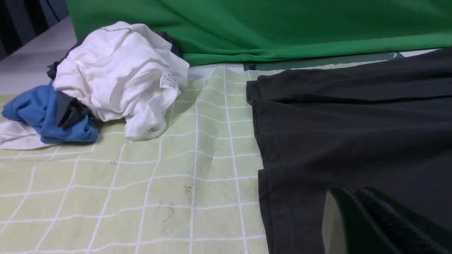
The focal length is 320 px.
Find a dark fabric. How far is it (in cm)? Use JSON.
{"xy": [71, 112], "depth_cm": 40.9}
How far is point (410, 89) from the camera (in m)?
0.491
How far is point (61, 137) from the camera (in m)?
0.406
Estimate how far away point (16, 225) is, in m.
0.309
